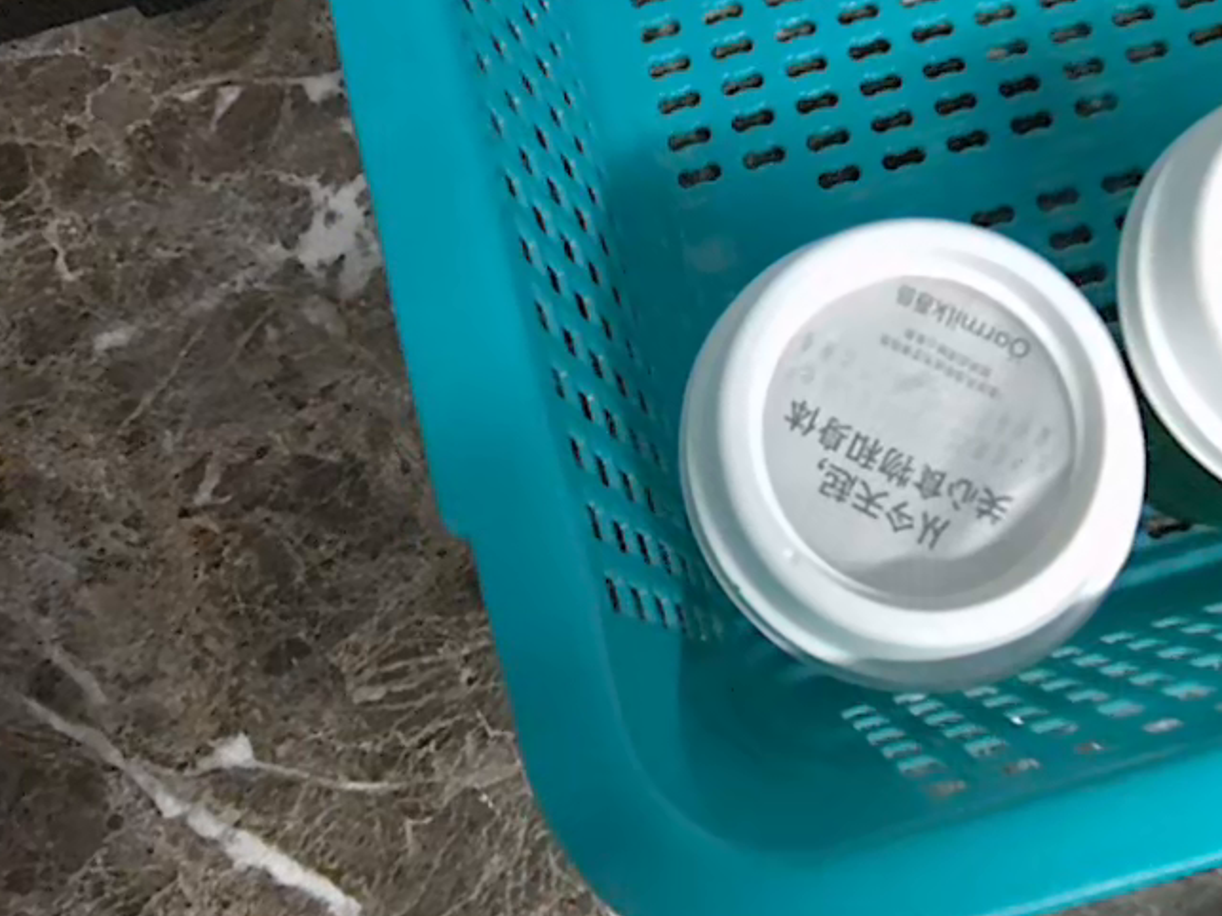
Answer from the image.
Operator: To protect a centred gripper from the yogurt cup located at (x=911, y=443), on which side should a bumper pad go, right or left?
A) right
B) left
Robot: A
Operator: Which side of the frame should the arm head for if it wants to avoid the yogurt cup: left or right?
A) right
B) left
Robot: B
